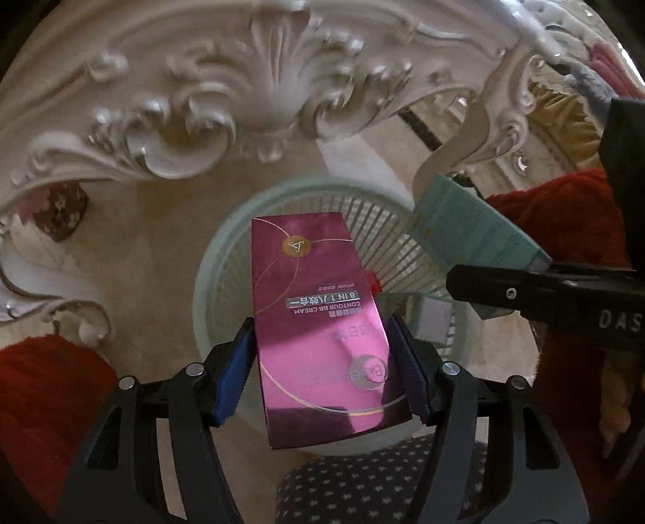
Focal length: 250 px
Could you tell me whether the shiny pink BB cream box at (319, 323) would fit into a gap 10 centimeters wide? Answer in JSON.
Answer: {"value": true}
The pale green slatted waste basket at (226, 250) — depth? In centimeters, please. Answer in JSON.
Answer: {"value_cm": 20.4}
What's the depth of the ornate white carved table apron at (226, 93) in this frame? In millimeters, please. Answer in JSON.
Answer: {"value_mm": 118}
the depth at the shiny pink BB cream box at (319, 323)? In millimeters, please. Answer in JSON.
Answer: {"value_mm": 103}
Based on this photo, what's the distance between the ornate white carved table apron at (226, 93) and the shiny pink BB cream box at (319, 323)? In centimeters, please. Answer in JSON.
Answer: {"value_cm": 14.2}
